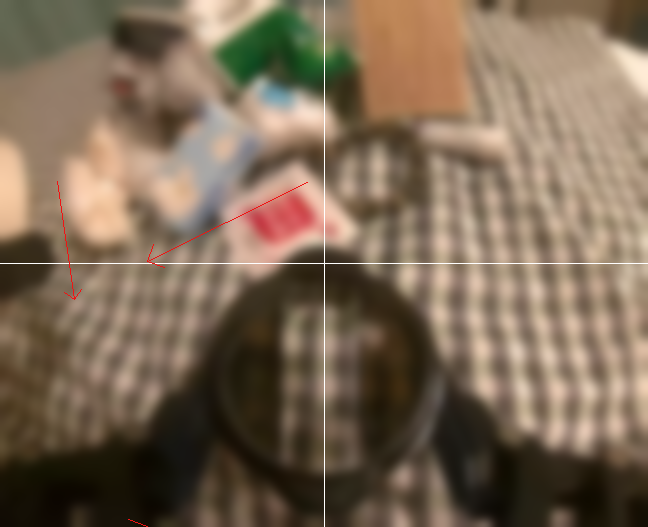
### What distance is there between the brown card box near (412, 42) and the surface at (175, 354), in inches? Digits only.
9.1

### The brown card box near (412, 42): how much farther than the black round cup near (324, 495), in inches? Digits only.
5.3

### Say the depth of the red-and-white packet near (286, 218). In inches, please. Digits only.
8.5

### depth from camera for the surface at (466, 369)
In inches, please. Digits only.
6.3

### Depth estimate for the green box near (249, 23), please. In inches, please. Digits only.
9.3

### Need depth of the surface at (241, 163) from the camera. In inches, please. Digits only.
8.1

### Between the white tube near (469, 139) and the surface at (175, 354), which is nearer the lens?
surface at (175, 354)

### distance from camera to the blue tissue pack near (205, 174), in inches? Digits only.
8.0

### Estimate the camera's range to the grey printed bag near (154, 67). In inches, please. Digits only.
8.2

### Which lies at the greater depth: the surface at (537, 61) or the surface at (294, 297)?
surface at (537, 61)

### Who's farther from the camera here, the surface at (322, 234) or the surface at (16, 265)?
surface at (322, 234)

